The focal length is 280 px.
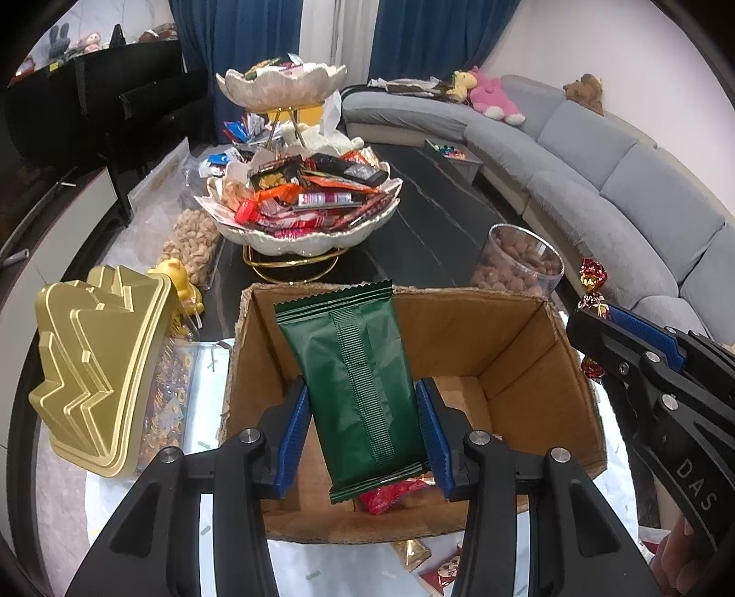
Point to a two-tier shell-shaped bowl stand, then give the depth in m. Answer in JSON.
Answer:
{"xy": [298, 239], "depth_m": 0.286}

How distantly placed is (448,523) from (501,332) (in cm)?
17.3

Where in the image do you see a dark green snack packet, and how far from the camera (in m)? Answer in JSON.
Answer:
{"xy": [353, 385], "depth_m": 0.114}

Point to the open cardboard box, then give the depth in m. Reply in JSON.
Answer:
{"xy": [518, 348], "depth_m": 0.237}

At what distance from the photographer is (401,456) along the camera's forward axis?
10.9 centimetres

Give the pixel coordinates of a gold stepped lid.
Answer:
(97, 372)

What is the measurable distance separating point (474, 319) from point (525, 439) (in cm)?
13.0

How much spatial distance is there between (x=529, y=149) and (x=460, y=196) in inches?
38.88

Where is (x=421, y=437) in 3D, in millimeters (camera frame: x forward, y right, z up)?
(112, 25, -54)

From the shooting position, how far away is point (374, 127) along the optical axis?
4.717ft

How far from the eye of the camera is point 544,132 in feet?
4.404

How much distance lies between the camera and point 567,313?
3.186 feet

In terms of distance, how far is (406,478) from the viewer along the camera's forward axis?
0.107 m

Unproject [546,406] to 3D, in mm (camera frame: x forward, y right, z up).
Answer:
(193, 154, -80)

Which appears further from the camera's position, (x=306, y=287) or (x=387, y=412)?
(x=306, y=287)

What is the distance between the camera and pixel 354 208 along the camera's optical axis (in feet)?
1.105

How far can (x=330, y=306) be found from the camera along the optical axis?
0.121 meters

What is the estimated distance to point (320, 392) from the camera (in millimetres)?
111

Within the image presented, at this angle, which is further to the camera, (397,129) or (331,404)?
(397,129)

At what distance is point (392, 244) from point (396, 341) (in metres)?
0.367

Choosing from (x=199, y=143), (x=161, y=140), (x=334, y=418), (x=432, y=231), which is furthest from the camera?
(x=199, y=143)
